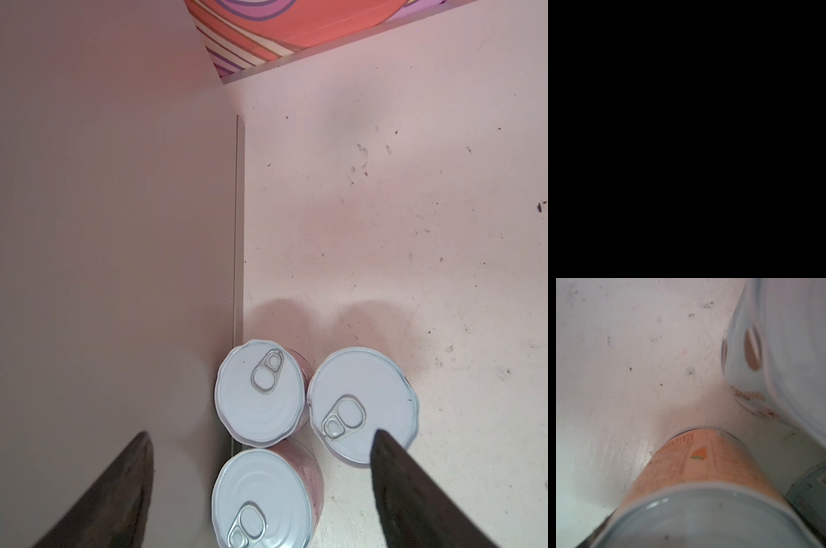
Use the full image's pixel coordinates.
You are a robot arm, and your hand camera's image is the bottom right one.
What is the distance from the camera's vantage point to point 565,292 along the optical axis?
9.6cm

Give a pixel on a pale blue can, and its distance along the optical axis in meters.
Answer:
(814, 371), 0.035 meters

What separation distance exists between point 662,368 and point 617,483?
8.0cm

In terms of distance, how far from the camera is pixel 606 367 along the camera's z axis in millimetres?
100

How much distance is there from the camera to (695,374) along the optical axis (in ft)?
0.314

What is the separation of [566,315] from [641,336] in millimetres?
46

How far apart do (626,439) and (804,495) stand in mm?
119

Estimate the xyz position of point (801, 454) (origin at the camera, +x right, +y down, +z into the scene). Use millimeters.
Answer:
(76, 26, 97)

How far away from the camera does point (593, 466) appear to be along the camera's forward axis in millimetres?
109

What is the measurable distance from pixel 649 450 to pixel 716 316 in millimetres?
90

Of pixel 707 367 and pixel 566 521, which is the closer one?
pixel 707 367

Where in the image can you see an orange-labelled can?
[708, 471]

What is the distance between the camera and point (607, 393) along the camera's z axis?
4.01 inches

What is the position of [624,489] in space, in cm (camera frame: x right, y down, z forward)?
(-4.5, 4.9, 10.9)

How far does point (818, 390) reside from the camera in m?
0.035

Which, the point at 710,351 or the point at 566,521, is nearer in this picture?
the point at 710,351

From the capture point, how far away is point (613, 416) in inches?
4.07

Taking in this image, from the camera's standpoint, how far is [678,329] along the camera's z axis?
0.093 meters
